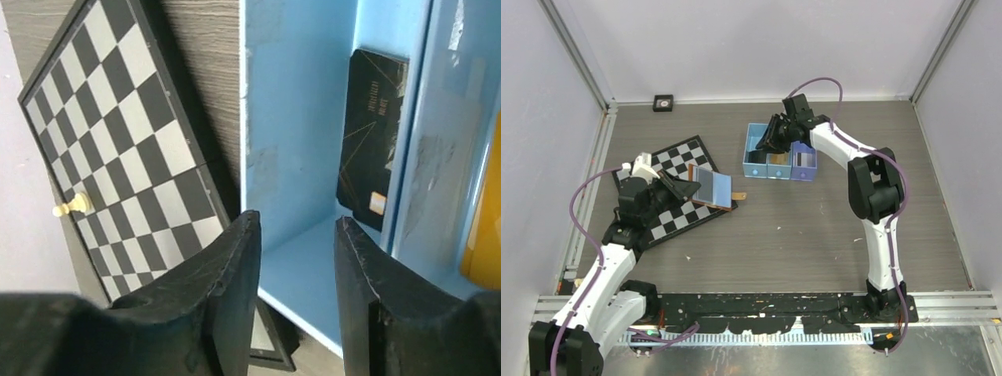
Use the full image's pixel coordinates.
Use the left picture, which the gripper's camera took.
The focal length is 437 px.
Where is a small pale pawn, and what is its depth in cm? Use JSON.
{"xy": [71, 204], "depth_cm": 45.3}
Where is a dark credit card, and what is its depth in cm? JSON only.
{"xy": [371, 135], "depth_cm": 21.9}
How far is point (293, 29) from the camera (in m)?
0.179
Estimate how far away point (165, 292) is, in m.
0.079
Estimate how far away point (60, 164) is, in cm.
47.9
